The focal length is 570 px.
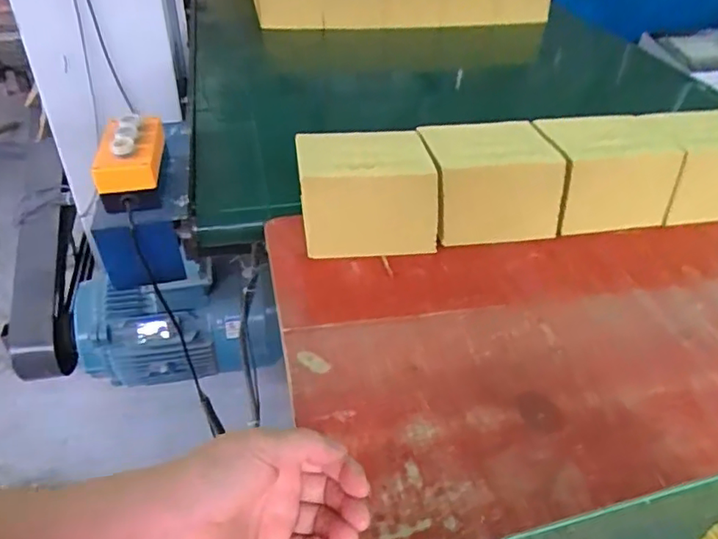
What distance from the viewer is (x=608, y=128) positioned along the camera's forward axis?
0.795 metres

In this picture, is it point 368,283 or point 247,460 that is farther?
point 368,283

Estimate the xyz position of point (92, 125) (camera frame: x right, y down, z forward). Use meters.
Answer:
(-0.601, -0.326, 1.278)

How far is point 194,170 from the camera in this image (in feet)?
3.307

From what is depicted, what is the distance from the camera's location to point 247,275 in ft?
4.103

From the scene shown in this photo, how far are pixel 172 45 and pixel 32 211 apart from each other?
541mm

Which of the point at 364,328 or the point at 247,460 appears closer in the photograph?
the point at 247,460

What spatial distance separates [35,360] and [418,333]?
1.078 m

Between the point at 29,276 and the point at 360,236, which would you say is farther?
the point at 29,276

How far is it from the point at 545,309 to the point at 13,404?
151.4 cm

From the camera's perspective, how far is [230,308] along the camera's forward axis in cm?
128.3

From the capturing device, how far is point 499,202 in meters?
0.723

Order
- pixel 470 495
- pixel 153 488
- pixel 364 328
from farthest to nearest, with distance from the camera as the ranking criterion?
1. pixel 364 328
2. pixel 470 495
3. pixel 153 488

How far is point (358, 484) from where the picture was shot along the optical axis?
1.161ft

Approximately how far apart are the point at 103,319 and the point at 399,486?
3.343ft

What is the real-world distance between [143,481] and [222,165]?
0.746 meters

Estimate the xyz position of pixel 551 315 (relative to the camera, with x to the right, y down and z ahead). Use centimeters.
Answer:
(22.4, 5.3, 65.6)

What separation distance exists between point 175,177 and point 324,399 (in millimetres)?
443

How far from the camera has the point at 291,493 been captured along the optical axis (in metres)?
0.361

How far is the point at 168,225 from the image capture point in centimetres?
73.4

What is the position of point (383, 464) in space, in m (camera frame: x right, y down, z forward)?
(0.021, 0.168, 0.488)

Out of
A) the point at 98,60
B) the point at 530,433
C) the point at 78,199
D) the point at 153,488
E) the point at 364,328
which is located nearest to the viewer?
the point at 153,488

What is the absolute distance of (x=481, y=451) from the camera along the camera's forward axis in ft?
1.633
